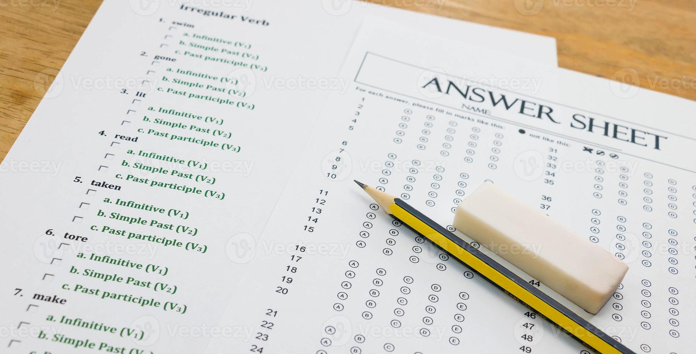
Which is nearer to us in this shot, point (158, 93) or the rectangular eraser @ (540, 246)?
the rectangular eraser @ (540, 246)
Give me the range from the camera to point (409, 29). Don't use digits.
two hundred sixty-one millimetres
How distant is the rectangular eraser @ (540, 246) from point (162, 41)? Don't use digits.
one hundred sixty-one millimetres
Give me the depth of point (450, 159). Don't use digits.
two hundred twenty-two millimetres
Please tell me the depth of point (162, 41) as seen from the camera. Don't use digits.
two hundred forty-eight millimetres
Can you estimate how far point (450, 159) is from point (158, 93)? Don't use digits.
one hundred eight millimetres
